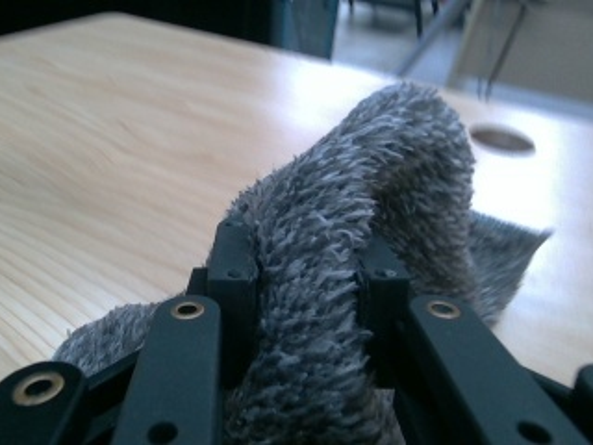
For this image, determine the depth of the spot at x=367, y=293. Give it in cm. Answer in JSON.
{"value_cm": 7.7}
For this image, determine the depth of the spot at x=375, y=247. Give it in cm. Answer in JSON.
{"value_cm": 8.8}
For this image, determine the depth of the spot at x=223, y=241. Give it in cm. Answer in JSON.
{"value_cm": 8.7}
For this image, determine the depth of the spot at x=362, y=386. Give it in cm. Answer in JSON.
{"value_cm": 7.5}
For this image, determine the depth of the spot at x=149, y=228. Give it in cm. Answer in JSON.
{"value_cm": 22.2}
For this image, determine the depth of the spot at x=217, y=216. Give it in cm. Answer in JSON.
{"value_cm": 23.7}
